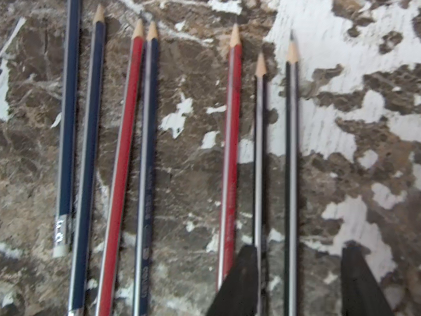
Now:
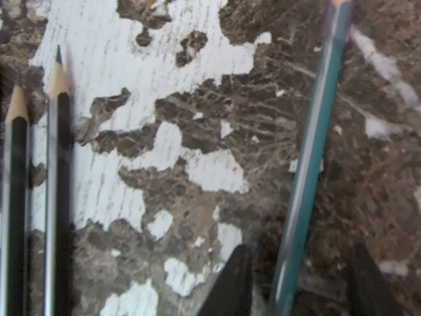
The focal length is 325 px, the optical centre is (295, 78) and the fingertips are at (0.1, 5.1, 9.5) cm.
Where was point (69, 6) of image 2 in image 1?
[294, 4]
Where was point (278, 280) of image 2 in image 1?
out of view
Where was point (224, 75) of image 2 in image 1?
[416, 63]
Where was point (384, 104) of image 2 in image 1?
out of view
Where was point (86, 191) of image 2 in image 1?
[309, 131]
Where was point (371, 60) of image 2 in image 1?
out of view
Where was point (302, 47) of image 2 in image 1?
out of view
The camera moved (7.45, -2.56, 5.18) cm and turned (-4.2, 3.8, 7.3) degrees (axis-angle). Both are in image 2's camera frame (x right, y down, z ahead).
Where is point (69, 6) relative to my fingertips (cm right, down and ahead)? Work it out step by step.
Same point in image 1: (294, 4)
Lens distortion: small
With the camera's turn undone = (294, 4) rotated by (4.2, -3.8, -7.3) degrees = (261, -20)
Parallax in x = 261 − 69 = 192 px
Pixels from centre = 261 − 295 = -34 px
Depth = (focal length × move right − pixels from centre × move ahead) / parallax = (325 × 7.45 − (-34) × 5.18) / 192 = (2421.25 − (-176.12)) / 192 = 2597.37 / 192 = 13.5 cm
Right of the camera ≈ -9.4 cm
Down from the camera ≈ -2.8 cm
Offset = (right, down, depth) − fingertips = (-9.4, -2.8, 13.5) − (0.1, 5.1, 9.5) = (-9.5, -7.9, 4.0) cm
Between the fingers? no
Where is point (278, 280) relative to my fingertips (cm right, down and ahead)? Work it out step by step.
Same point in image 1: out of view, so can't triangulate
Depth ≈ 9.8 cm
Right of the camera ≈ -0.5 cm
Down from the camera ≈ 5.7 cm
Offset = (right, down, depth) − fingertips = (-0.5, 5.7, 9.8) − (0.1, 5.1, 9.5) = (-0.6, 0.6, 0.3) cm
Between the fingers? yes
